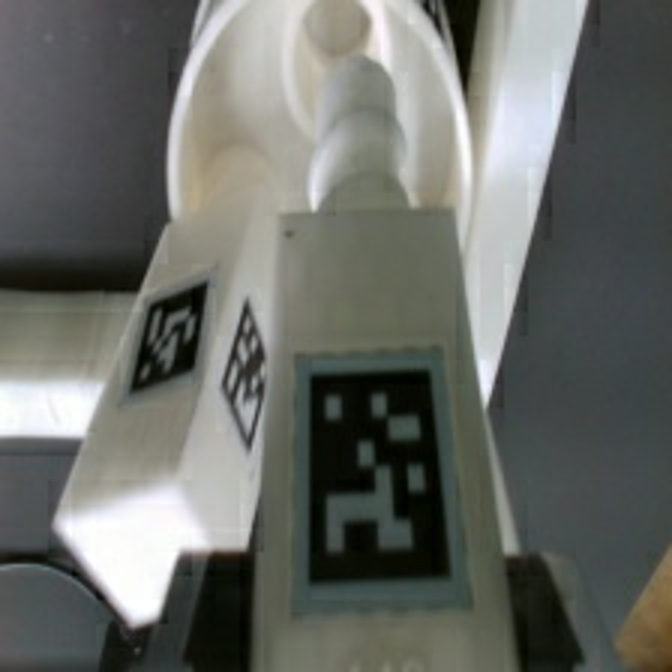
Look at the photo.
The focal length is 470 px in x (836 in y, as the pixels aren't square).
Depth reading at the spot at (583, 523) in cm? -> about 31.0 centimetres
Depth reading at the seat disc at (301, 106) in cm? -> about 16.5 centimetres
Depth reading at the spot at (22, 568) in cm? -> about 32.5 centimetres
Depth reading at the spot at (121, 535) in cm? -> about 12.2 centimetres
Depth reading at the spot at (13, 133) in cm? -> about 18.1 centimetres
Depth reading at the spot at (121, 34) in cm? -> about 16.5 centimetres
